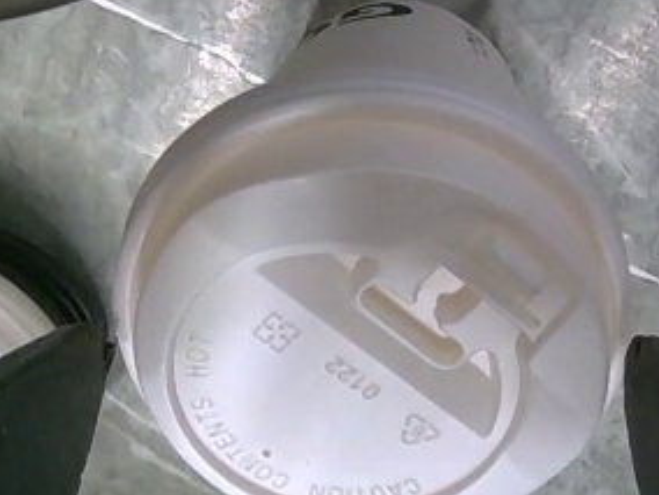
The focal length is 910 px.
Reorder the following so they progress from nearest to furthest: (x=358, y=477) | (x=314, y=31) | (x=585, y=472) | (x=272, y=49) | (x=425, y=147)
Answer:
(x=425, y=147) < (x=358, y=477) < (x=314, y=31) < (x=272, y=49) < (x=585, y=472)

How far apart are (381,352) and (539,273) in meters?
0.026

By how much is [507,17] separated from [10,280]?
0.156m

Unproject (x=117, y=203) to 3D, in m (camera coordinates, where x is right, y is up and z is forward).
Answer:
(-0.063, 0.013, 0.277)

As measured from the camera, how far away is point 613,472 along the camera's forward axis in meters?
0.311

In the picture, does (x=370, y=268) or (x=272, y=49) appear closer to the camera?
(x=370, y=268)

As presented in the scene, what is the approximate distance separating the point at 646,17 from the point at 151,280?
0.159 meters

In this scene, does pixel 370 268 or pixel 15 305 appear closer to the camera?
pixel 370 268

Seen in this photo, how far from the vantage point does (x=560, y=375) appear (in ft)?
0.449

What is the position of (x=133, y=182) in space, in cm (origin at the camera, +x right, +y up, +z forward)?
(-5.7, 1.9, 27.3)

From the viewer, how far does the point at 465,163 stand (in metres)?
0.126

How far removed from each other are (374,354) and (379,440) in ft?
0.058

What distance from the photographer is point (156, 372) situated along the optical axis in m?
0.143

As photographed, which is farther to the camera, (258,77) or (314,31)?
(258,77)

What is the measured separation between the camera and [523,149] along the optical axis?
13.2 centimetres

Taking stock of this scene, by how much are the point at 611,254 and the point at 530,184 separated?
2.1 centimetres

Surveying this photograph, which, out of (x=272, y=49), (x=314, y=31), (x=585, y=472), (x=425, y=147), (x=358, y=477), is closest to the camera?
(x=425, y=147)

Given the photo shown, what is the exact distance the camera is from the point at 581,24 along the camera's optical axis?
23.4 cm

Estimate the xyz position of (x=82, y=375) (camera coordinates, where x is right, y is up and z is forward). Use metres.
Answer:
(-0.038, -0.020, 0.144)

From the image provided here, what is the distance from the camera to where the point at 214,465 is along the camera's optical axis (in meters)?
0.151

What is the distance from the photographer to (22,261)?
274 millimetres

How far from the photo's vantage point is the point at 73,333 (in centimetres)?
14.1

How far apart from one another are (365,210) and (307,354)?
1.00 inches
